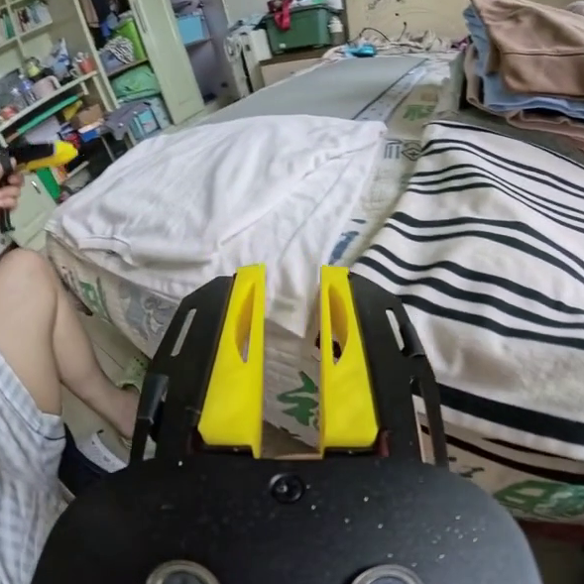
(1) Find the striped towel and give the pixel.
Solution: 528,267
